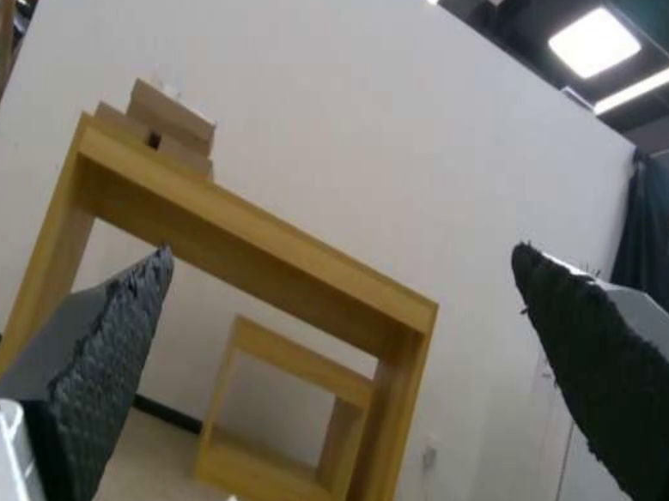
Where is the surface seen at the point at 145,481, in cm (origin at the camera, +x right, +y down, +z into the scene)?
(-61.6, 56.7, 130.9)

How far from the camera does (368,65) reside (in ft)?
7.54

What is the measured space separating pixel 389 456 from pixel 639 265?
6.964 ft

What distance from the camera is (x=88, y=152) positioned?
132.1 cm

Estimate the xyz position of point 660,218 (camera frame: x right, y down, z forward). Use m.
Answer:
(2.111, -0.155, 2.795)

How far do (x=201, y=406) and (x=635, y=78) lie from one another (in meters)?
5.38

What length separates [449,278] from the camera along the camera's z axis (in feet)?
7.79

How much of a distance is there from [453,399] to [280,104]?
5.030 feet

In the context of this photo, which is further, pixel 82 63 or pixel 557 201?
pixel 557 201

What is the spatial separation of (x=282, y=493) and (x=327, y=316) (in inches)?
23.13

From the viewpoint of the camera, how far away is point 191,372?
1961 mm

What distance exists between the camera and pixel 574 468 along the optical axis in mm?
1841

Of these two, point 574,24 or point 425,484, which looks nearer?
point 425,484

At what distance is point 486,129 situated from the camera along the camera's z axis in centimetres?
249.1

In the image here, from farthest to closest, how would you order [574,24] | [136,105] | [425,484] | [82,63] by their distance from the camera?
[574,24], [425,484], [82,63], [136,105]

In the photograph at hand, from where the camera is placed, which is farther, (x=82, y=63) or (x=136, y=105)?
(x=82, y=63)

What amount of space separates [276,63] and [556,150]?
1741 millimetres

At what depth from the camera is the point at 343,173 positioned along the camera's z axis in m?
2.23

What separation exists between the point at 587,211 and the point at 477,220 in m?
0.79

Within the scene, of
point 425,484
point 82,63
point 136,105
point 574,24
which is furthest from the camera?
point 574,24

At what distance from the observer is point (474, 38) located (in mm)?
2489

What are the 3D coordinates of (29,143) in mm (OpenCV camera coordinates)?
(-1397, -369, 1829)

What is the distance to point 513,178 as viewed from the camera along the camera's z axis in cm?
252.7
